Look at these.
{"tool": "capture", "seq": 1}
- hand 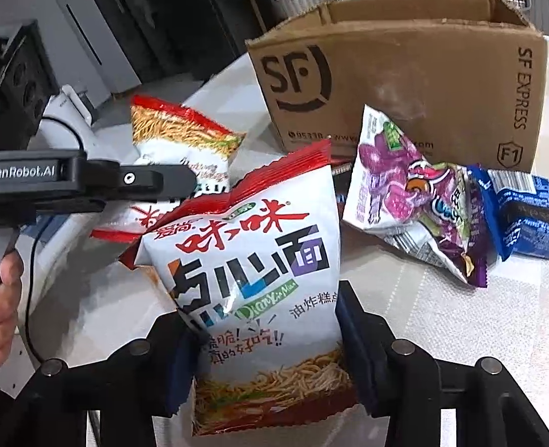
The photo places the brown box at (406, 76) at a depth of 15.2 cm.
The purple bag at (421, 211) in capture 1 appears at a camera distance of 15.5 cm.
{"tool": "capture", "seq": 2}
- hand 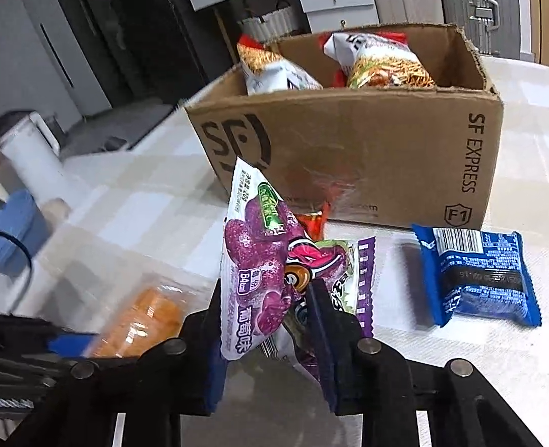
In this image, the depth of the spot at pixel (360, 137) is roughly 17.4 cm.
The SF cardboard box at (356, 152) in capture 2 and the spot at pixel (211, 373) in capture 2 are 15.5 cm apart.
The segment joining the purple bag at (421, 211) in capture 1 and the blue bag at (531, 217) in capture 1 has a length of 6.8 cm.
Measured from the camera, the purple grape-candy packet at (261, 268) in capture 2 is 11.4 cm away.
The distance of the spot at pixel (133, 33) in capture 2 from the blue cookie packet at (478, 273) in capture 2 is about 270.0 cm.
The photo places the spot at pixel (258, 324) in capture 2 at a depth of 10.9 cm.
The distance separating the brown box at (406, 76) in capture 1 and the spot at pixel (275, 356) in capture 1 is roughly 15.9 cm.
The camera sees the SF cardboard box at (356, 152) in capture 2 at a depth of 18.4 cm.
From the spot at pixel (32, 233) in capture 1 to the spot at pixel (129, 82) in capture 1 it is 318.7 cm.
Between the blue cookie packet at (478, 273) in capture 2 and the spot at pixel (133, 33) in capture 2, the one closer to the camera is the blue cookie packet at (478, 273) in capture 2.
